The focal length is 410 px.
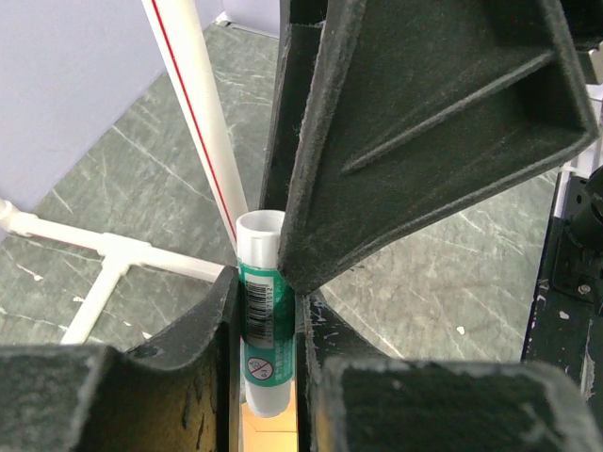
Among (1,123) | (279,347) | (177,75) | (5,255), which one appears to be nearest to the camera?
(279,347)

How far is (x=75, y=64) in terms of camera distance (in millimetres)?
598

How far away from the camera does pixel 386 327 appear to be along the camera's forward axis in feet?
1.67

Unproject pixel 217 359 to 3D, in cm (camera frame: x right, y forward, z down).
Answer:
(-1.5, 7.0, 2.3)

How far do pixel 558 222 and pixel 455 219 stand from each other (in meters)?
0.14

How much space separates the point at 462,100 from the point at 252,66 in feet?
2.46

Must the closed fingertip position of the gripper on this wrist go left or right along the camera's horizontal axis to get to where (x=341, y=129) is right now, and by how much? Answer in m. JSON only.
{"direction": "right", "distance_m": 0.019}

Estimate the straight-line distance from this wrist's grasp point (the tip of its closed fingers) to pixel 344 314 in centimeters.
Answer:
38.7

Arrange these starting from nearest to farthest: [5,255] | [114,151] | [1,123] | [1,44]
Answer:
[1,44]
[1,123]
[5,255]
[114,151]

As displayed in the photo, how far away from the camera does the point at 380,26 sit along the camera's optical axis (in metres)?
0.09

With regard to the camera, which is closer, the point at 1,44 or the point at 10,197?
the point at 1,44

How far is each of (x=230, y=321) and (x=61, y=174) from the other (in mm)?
669

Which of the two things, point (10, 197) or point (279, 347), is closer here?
point (279, 347)

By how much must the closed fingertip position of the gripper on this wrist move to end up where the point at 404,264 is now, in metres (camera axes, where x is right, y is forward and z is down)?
(0.149, 0.405, 0.033)

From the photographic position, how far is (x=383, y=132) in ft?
0.31

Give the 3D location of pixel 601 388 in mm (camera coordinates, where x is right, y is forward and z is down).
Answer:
(340, 463, 184)

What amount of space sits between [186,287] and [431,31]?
504 mm

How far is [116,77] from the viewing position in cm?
67.7

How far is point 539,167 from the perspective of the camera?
0.09 m

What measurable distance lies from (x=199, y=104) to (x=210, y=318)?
0.606 ft

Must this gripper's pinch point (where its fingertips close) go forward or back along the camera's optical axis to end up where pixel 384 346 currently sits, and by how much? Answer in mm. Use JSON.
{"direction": "forward", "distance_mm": 347}

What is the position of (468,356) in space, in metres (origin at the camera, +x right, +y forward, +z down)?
(0.200, 0.489, 0.156)

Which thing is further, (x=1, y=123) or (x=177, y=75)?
(x=1, y=123)

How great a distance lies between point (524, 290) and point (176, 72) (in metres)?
0.50

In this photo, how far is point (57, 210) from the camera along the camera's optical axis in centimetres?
60.9

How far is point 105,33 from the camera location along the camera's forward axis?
2.059 feet

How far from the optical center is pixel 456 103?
0.297ft
